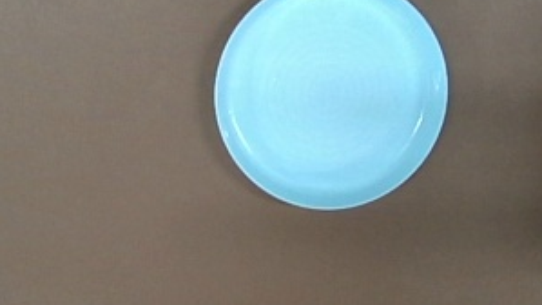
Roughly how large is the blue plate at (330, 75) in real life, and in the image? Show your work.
Real span ≈ 18.7 cm
Edge pixels: (247, 175), (414, 8)
Span in the image = √((414 − 247)² + (175 − 8)²) = 236 px
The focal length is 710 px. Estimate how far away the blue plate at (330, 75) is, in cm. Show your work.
Depth = focal length × real span ÷ span in the image = 710 × 18.7 ÷ 236 = 56.3 cm
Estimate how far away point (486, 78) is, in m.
0.581
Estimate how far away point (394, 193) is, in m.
0.598
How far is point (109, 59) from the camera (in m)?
0.565
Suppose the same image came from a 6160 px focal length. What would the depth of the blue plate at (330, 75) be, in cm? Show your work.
Depth = focal length × real span ÷ span in the image = 6160 × 18.7 ÷ 236 = 488.1 cm
